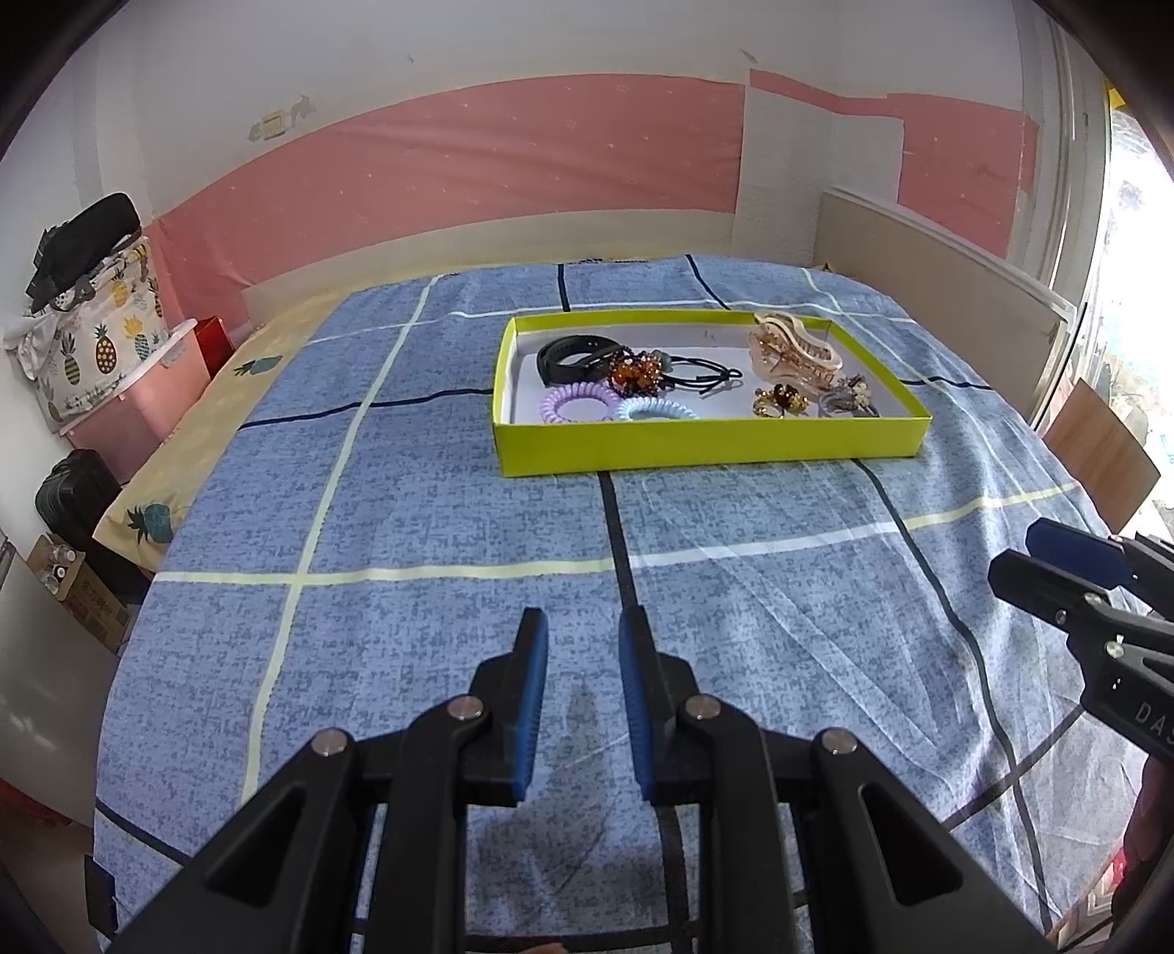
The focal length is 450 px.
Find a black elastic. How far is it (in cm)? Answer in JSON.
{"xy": [552, 365], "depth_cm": 29.2}
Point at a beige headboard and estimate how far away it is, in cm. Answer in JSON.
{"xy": [886, 236], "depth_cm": 84.4}
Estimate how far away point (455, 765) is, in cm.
6.4
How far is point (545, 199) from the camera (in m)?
1.13
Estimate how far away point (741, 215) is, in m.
1.16
